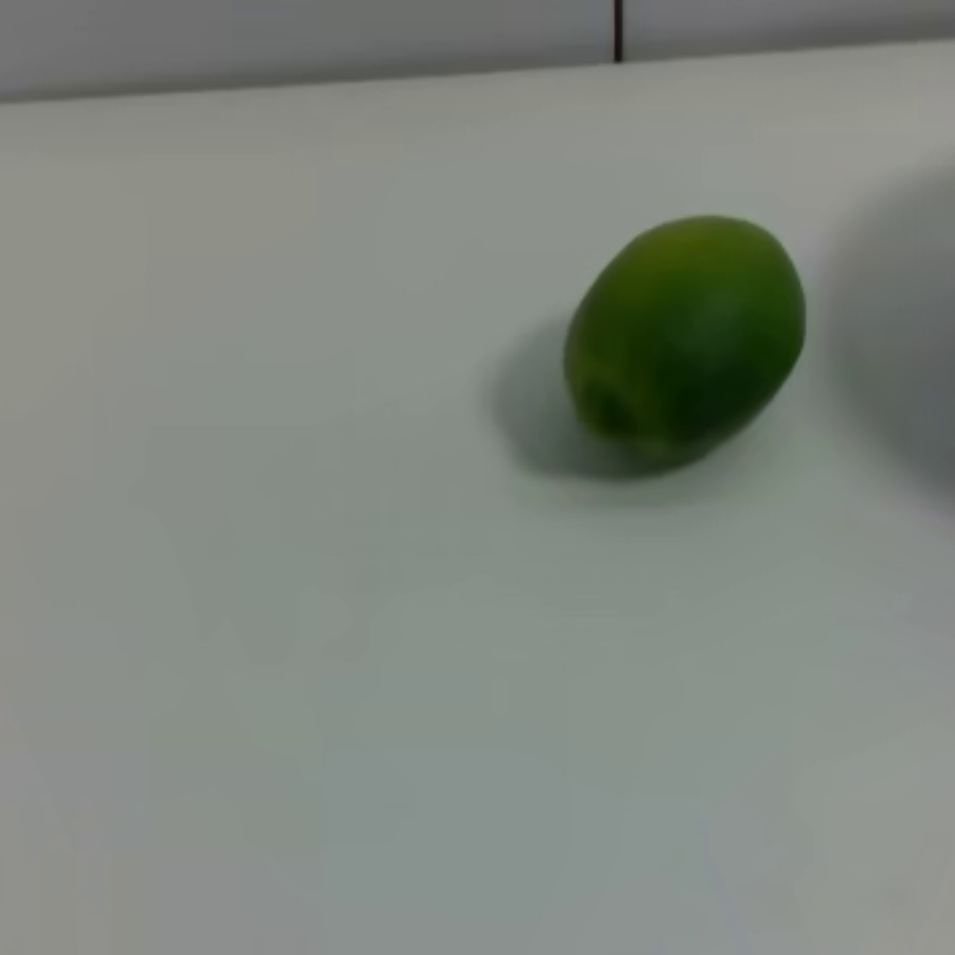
(1) A vertical line starts at the photo's centre and slides sideways. To reach a side edge without ever crossing the lime, which way should it slide, left or right?
Solution: left
(2) For the quickest grab of the lime, should the gripper parked at the right or left edge of the picture be used?
Solution: right
